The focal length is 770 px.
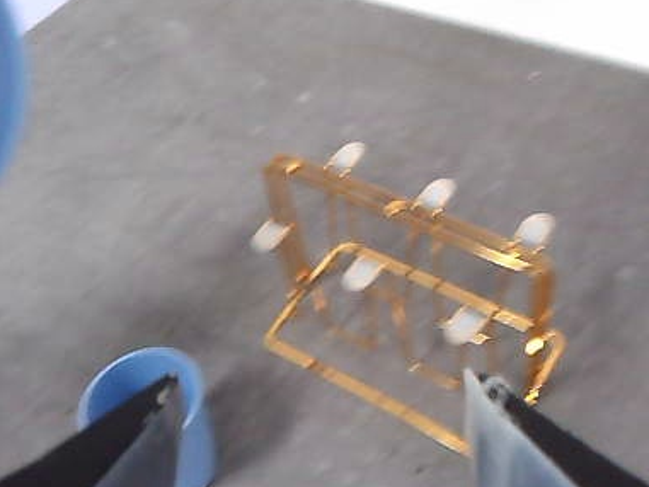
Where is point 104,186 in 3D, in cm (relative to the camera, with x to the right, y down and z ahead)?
(-23.5, -6.1, 82.6)

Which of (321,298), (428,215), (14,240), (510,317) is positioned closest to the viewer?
(428,215)

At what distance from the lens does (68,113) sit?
911 mm

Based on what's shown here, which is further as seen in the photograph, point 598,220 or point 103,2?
point 103,2

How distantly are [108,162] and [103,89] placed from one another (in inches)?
5.17

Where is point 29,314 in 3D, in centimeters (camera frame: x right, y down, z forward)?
(-27.5, 6.6, 72.5)

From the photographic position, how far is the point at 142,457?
10.5cm

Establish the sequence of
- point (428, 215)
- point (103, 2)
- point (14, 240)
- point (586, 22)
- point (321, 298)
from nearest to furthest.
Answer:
point (428, 215), point (321, 298), point (14, 240), point (586, 22), point (103, 2)

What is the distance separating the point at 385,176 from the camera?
78.7cm

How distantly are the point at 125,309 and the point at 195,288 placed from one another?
0.218ft

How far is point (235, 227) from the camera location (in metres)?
0.767

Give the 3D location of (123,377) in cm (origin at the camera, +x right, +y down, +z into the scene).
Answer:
(-14.6, 9.7, 56.2)

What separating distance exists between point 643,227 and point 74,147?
60.5cm

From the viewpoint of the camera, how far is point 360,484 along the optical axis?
1.909ft

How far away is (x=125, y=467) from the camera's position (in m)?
0.099

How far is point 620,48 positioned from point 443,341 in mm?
421

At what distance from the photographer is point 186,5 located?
1.029m

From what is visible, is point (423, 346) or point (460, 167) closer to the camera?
point (423, 346)

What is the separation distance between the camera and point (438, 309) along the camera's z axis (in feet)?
2.177

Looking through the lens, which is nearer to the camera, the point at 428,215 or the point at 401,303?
the point at 428,215

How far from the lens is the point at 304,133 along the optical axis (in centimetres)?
84.2

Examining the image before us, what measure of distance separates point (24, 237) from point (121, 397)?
29.6cm

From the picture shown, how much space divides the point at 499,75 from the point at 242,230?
13.58 inches
